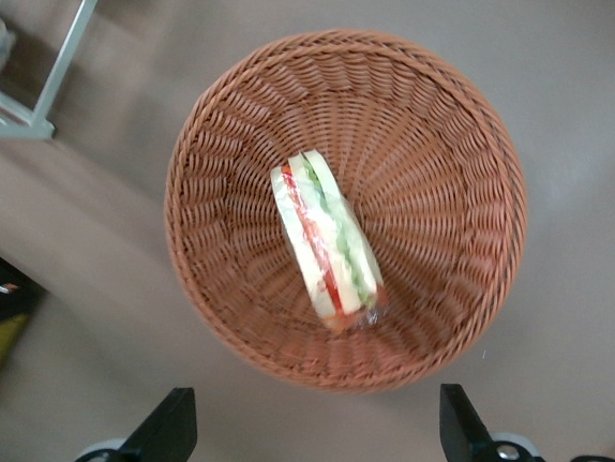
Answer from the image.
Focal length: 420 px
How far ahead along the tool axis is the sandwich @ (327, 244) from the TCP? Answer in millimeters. 178 millimeters
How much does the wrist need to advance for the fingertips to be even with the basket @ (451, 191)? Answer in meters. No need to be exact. 0.21 meters
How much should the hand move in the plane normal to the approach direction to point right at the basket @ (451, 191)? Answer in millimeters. right: 106 millimeters, up: 60 millimeters
